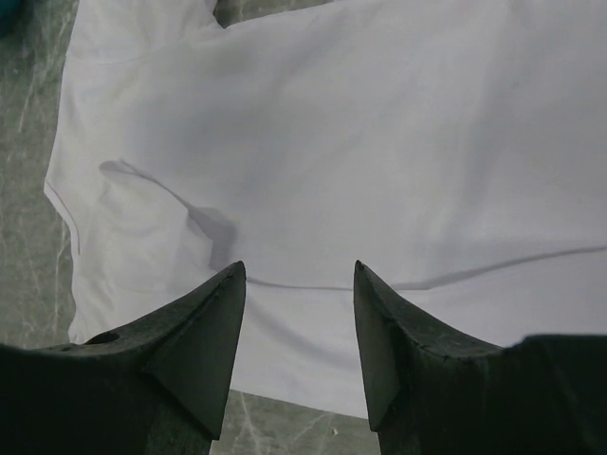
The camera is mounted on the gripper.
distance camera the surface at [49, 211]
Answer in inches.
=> Depth: 16.8in.
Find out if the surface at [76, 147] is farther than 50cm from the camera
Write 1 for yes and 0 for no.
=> 0
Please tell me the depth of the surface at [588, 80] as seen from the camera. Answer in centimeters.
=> I'd say 20.9cm.
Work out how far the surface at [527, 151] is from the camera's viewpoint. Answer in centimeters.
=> The depth is 22.7cm.
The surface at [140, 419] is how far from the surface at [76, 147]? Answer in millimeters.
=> The distance is about 409mm.
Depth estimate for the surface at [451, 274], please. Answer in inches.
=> Approximately 10.1in.
